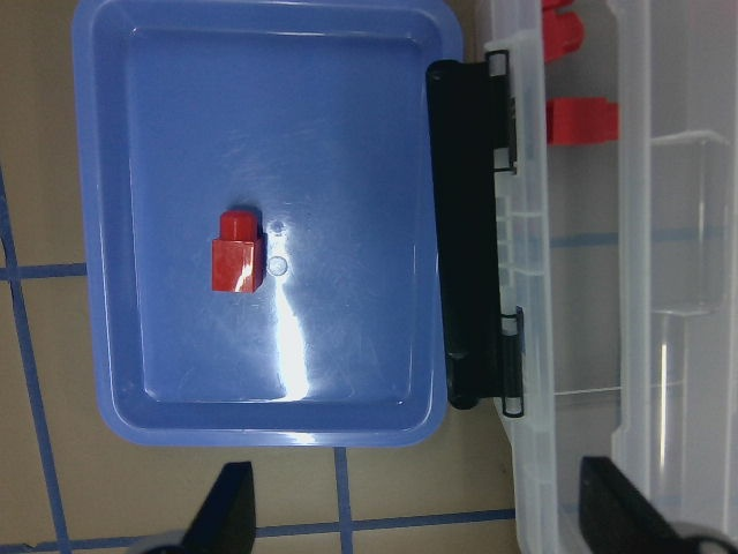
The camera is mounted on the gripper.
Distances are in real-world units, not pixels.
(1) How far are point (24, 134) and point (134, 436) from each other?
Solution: 240mm
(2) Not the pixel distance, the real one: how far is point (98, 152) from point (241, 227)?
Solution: 112mm
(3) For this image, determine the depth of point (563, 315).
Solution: 428mm
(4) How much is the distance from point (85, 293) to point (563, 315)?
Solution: 377mm
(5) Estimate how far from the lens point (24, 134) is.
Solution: 395mm
